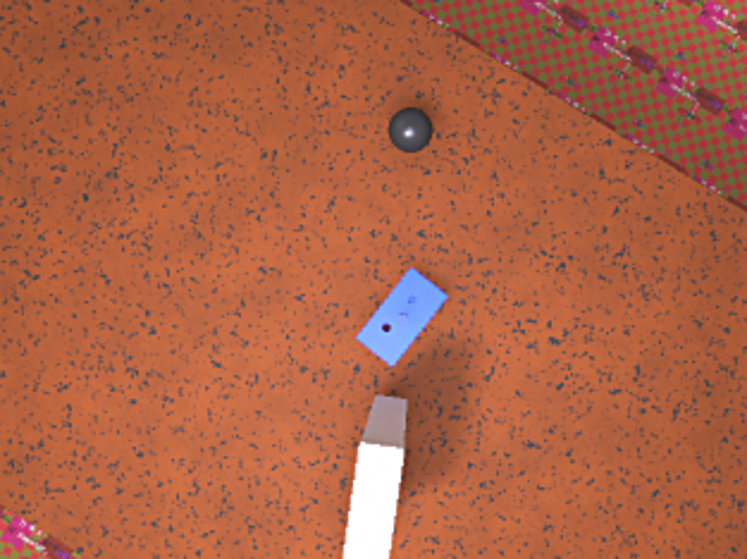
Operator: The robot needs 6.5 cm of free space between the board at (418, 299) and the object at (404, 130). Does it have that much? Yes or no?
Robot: Yes.
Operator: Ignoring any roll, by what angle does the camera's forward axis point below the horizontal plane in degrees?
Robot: 86
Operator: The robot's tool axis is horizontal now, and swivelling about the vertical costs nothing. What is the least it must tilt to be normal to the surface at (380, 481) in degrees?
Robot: 90
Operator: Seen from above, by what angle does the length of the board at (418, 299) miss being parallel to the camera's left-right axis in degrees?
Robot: 52
